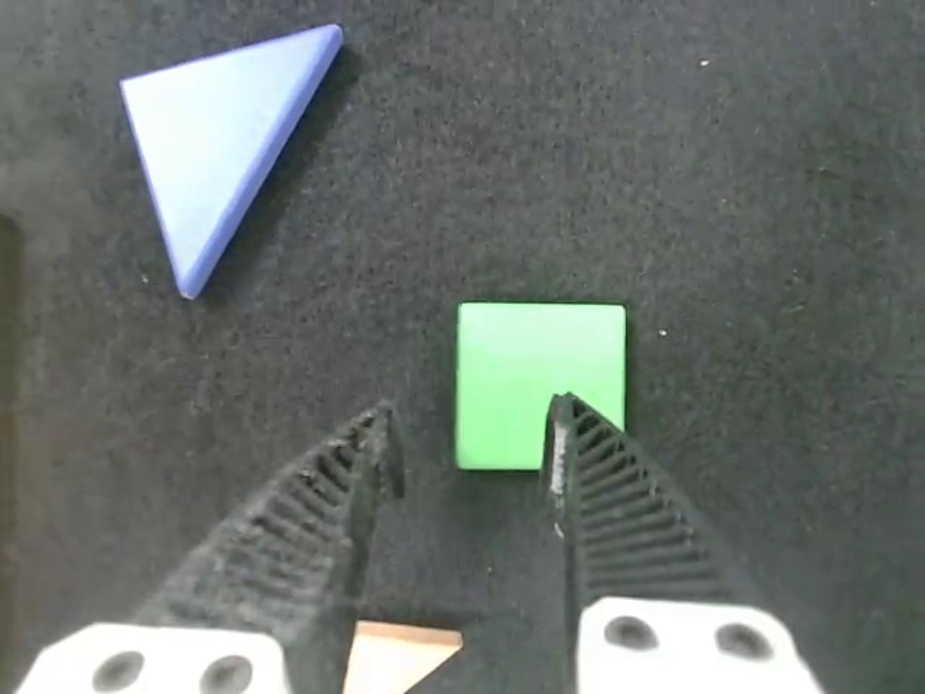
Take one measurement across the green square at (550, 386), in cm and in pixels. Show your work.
Physical size ≈ 3.7 cm
Edges: (455, 386), (626, 386)
Apparent size = 626 − 455 = 171 px
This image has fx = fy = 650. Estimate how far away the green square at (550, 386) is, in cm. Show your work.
Depth = focal length × physical size / apparent size = 650 × 3.7 / 171 = 14.1 cm
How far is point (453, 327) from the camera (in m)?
0.148
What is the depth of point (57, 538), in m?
0.145
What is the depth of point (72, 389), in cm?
14.6
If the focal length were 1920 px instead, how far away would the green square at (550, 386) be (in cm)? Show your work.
Depth = focal length × physical size / apparent size = 1920 × 3.7 / 171 = 41.5 cm
